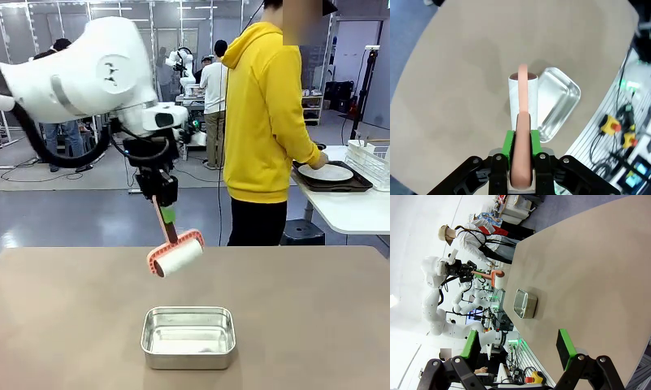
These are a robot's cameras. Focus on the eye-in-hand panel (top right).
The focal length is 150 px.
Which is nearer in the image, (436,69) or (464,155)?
(436,69)

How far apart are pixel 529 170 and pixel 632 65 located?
766 mm

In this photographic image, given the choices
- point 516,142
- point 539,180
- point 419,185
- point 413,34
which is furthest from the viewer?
point 413,34

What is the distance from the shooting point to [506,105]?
1.362ft

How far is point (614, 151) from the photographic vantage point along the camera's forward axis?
0.708 metres

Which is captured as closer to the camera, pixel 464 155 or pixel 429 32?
pixel 429 32

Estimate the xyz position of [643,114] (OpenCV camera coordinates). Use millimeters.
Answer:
(785, 94, 709)

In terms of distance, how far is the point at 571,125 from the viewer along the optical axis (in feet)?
1.509

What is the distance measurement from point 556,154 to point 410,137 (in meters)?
0.496

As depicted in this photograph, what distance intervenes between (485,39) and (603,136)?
0.704m

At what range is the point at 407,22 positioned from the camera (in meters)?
0.975

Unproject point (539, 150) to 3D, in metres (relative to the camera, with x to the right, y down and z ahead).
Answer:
(0.016, 0.041, 0.114)

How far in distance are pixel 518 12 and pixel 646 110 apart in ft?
3.133

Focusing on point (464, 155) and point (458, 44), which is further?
point (464, 155)

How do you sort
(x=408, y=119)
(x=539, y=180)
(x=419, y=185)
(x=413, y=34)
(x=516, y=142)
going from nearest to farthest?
(x=539, y=180) → (x=516, y=142) → (x=408, y=119) → (x=419, y=185) → (x=413, y=34)

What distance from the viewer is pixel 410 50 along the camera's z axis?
41.48 inches

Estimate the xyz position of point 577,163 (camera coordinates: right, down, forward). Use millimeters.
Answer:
(42, 46, 95)

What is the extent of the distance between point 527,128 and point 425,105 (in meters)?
0.367

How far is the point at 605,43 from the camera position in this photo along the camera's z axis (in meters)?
0.426

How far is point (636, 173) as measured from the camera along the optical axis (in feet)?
1.457

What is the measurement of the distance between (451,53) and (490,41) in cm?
11.1

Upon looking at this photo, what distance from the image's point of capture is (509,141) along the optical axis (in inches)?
5.05

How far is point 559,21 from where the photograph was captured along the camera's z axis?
15.40 inches
